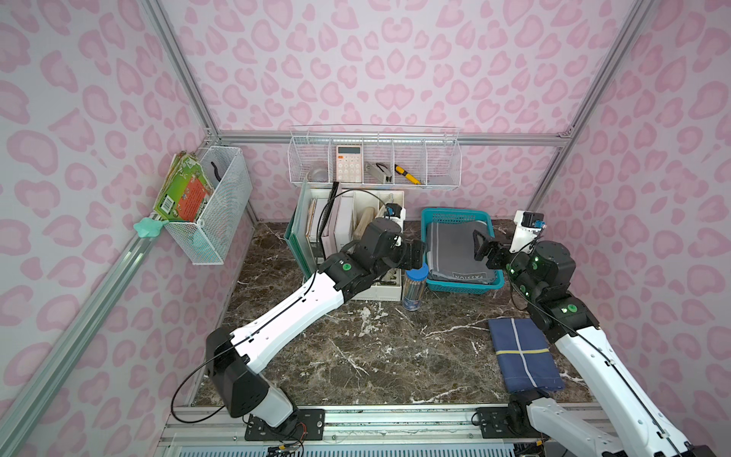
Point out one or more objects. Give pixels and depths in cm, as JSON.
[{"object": "yellow utility knife", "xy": [408, 175], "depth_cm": 99.8}, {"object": "pink calculator", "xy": [348, 157], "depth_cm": 96.4}, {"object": "grey stapler", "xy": [378, 170], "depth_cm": 101.1}, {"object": "clear dome in shelf", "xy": [320, 175], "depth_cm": 99.9}, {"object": "green red booklet", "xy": [187, 186], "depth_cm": 74.6}, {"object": "mint green clip", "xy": [145, 228], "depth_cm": 63.3}]
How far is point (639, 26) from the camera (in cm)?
71.9
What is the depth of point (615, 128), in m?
0.817
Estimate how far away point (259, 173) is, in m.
1.098
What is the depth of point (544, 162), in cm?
106.2
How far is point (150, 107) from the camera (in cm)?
71.5
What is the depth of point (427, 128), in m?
0.967
